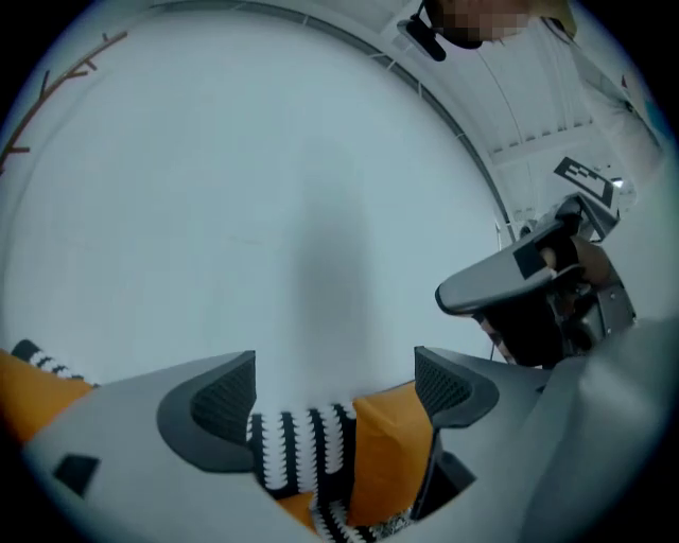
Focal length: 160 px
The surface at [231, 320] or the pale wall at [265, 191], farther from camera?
The pale wall at [265, 191]
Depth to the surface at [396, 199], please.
20.8 in
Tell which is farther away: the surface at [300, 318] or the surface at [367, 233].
The surface at [367, 233]
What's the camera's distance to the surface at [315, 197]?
14.8 in
